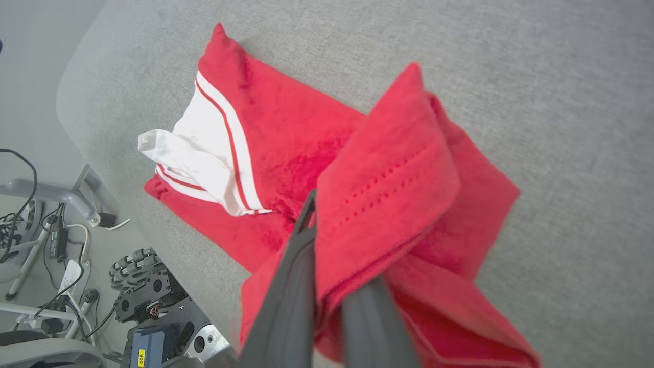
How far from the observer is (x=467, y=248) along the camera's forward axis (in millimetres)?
144

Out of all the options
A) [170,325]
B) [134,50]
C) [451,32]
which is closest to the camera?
[451,32]

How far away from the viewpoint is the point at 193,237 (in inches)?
9.40

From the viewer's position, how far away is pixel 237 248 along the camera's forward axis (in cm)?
20.7

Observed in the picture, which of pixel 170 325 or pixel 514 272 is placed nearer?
pixel 514 272

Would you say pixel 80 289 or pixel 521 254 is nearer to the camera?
pixel 521 254

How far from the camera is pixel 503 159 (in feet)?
0.500

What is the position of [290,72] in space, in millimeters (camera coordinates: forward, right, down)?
(227, -32, -101)

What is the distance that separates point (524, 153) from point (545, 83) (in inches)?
1.99

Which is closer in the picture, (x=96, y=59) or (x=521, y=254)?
(x=521, y=254)

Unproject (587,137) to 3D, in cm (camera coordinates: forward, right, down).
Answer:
(14.0, 15.5, -2.7)

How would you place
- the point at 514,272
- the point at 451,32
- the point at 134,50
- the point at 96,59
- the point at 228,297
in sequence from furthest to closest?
the point at 96,59 > the point at 134,50 > the point at 228,297 > the point at 451,32 > the point at 514,272

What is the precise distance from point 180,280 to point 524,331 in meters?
0.279

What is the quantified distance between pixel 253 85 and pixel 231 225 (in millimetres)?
126

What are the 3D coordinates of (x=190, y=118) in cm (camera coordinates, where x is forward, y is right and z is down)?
(24.2, -13.2, -6.2)

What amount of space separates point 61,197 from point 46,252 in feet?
1.037

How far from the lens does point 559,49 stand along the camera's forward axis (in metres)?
0.157

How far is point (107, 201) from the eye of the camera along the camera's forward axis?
2.818 ft

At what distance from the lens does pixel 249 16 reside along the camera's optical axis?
27.0 cm

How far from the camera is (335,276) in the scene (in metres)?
0.067

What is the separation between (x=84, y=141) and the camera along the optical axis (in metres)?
0.361

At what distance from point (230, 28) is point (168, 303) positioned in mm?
541
